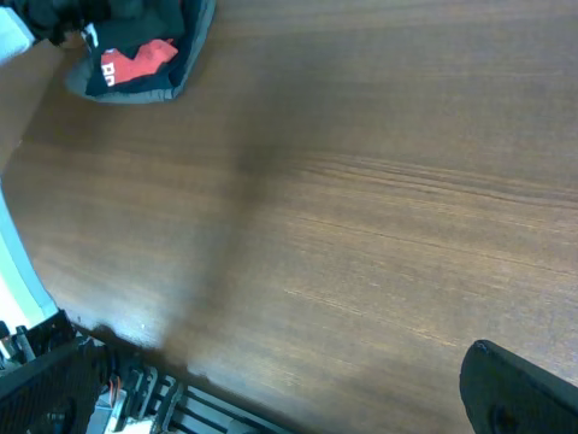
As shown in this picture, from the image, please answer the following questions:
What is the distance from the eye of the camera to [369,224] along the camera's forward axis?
51.7 centimetres

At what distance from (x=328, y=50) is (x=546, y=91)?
327 mm

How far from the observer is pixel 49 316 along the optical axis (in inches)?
18.61

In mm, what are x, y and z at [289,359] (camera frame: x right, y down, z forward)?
(1, 180, 493)

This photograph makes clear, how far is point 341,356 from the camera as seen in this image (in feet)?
1.548

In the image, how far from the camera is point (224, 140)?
67.0 centimetres

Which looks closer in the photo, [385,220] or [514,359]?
[514,359]

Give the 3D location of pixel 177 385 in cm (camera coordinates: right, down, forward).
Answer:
(-14.9, 22.4, 51.7)

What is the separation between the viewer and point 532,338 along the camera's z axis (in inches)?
16.00

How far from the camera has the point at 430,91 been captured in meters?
0.555

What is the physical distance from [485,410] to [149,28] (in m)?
0.784

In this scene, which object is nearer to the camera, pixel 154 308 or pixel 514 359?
pixel 514 359

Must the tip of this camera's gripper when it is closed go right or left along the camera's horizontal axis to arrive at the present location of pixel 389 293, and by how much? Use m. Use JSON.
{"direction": "right", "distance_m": 0.124}

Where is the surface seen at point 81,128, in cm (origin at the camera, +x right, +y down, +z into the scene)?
(-45.6, -19.4, 84.4)

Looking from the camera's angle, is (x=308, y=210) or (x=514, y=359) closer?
(x=514, y=359)

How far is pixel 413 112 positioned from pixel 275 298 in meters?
0.322

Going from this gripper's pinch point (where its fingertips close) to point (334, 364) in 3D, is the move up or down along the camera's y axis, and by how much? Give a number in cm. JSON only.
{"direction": "down", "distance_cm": 14.3}

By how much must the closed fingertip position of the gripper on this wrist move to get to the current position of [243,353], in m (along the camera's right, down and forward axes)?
(-0.058, 0.148, 0.425)

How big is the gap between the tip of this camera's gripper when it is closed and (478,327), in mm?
403

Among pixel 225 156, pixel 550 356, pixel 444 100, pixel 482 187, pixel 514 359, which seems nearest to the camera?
pixel 514 359

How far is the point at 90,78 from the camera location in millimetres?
815

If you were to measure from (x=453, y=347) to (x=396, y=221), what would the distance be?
162 millimetres

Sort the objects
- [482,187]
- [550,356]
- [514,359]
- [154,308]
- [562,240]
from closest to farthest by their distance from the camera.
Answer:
[514,359] → [550,356] → [562,240] → [482,187] → [154,308]

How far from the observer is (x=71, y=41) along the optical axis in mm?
992

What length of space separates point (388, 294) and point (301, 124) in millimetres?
297

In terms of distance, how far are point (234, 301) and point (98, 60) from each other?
0.570 metres

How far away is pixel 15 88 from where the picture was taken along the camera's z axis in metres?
0.899
